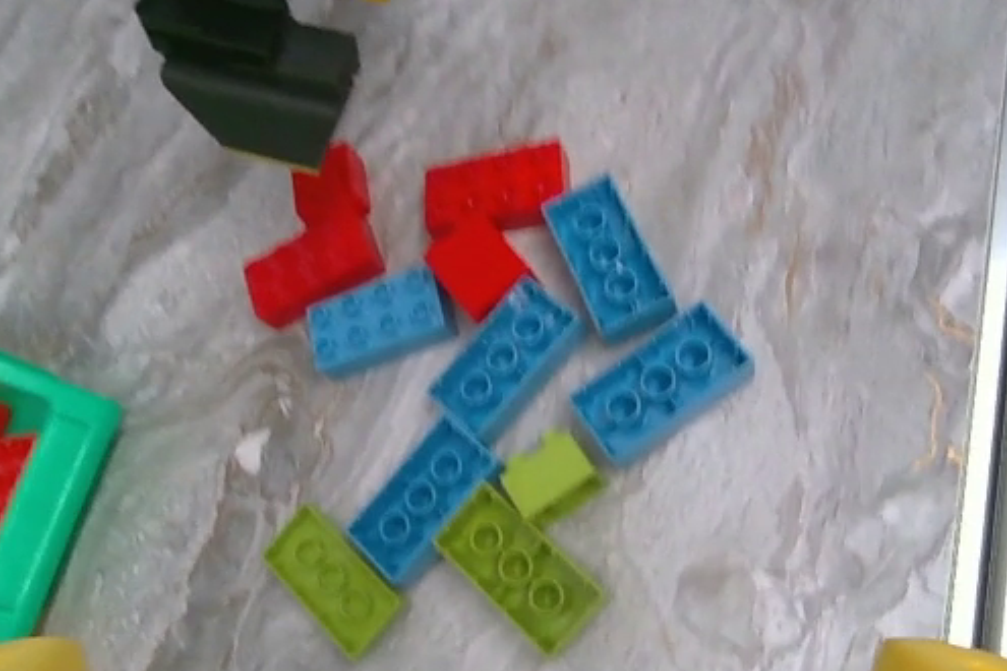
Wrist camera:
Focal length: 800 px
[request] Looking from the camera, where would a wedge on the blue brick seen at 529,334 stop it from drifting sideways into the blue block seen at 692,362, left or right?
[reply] Right
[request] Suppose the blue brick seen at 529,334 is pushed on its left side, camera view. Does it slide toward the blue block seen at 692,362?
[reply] Yes
